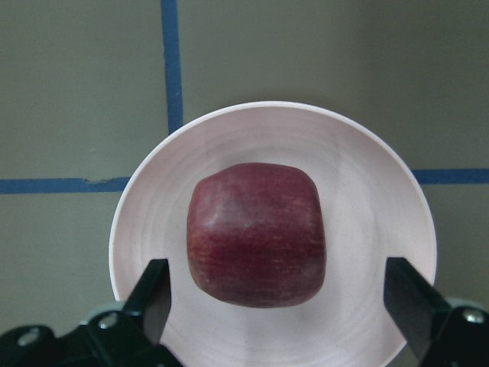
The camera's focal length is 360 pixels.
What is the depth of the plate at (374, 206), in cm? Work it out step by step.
Physical size ~ 19.2 cm
Edge pixels: (111, 234), (434, 234)
Apparent size = 434 - 111 = 323 px
Depth = focal length * physical size / apparent size = 360 * 19.2 / 323 = 21.4 cm
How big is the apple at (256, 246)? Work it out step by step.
Physical size ~ 6.9 cm
Edge pixels: (256, 163), (256, 306)
Apparent size = 306 - 163 = 143 px
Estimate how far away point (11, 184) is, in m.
0.24
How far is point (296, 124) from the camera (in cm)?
21.0
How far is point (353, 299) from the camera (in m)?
0.24
